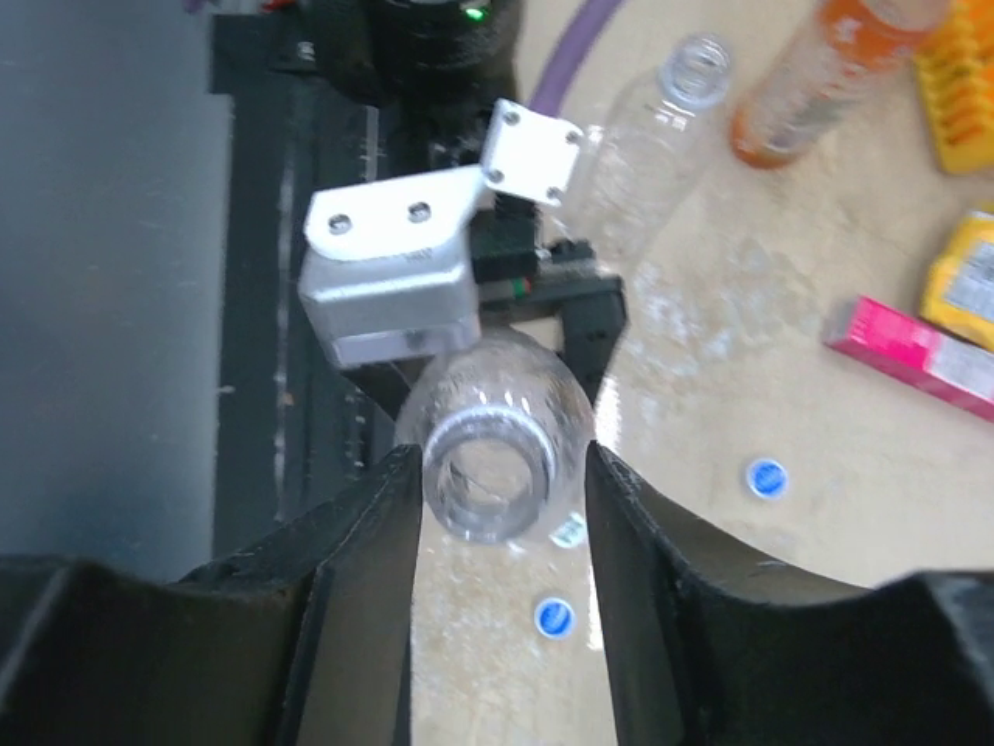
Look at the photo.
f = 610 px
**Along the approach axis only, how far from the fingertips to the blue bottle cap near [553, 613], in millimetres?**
Around 80 millimeters to go.

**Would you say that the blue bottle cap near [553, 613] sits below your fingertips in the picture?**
Yes.

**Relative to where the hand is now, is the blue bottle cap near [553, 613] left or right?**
Right for the blue bottle cap near [553, 613].

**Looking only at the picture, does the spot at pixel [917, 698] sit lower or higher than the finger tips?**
In the picture, the spot at pixel [917, 698] appears lower than the finger tips.

